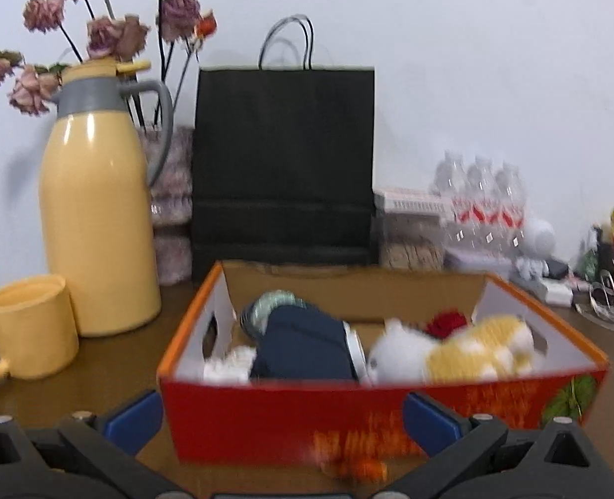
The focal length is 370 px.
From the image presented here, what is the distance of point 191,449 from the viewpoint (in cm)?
19.5

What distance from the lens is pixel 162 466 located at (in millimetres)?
195

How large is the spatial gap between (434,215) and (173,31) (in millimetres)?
420

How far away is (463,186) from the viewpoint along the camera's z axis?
610 millimetres

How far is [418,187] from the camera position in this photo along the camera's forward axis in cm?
63.2

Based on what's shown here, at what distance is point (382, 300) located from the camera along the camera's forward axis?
420mm

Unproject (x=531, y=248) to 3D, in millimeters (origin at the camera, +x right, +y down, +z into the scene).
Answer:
(422, -18, 605)

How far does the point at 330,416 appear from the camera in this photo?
191 mm

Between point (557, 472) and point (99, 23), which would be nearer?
point (557, 472)

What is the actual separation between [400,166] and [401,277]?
280 mm

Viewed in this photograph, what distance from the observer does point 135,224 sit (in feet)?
1.247

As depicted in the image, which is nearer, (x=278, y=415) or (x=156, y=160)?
(x=278, y=415)

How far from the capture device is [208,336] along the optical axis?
29.9cm

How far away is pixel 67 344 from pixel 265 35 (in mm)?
551

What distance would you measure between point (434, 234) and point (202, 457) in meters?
0.448

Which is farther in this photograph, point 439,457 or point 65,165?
point 65,165

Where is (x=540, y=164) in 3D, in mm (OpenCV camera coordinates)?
(471, -190, 628)
